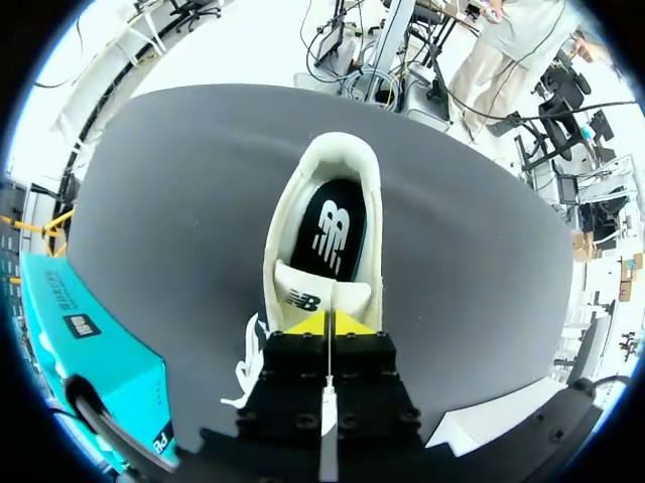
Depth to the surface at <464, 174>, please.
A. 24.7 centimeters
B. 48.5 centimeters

A

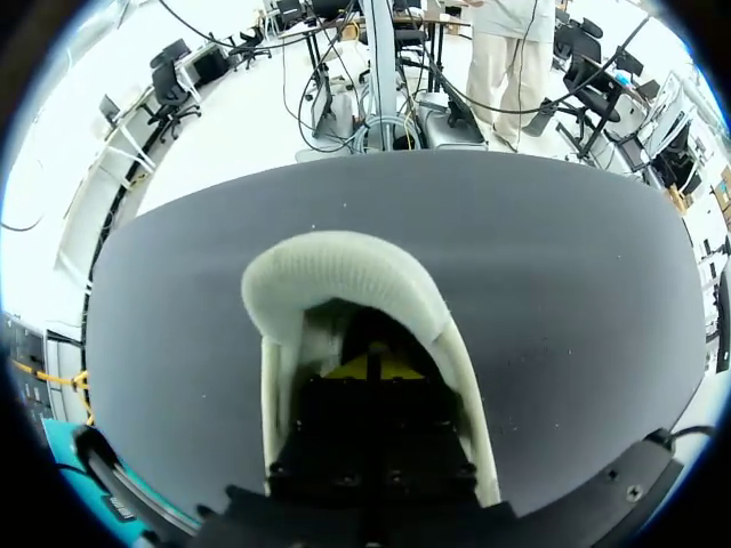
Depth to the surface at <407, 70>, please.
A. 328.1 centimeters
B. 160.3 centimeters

B

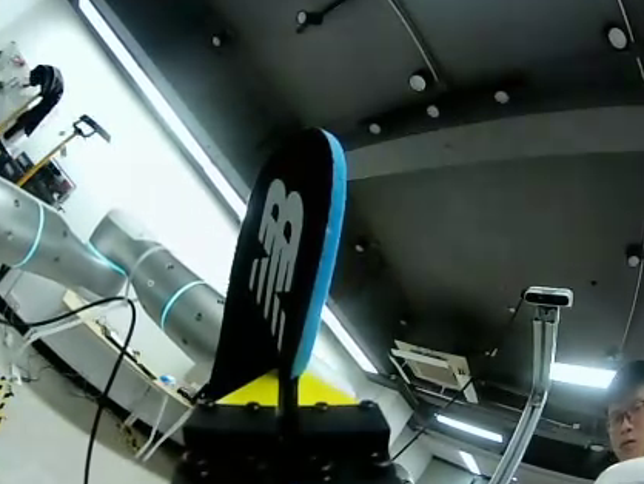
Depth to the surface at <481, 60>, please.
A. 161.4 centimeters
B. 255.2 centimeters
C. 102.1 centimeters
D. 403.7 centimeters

A

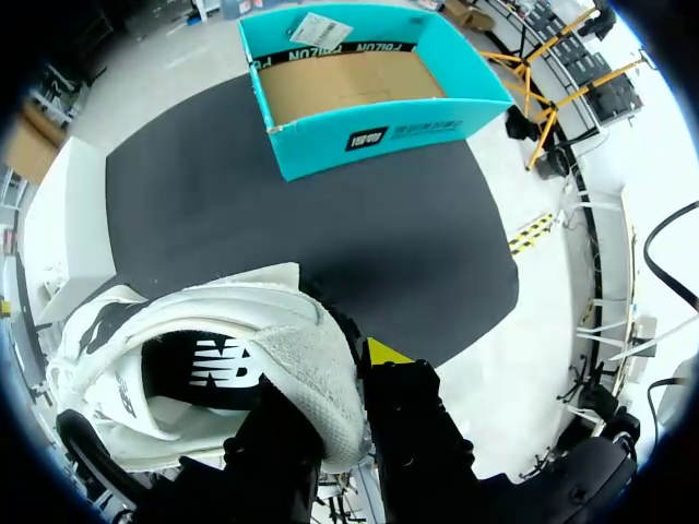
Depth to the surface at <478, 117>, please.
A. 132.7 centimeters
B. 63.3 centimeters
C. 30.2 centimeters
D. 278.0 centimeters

C

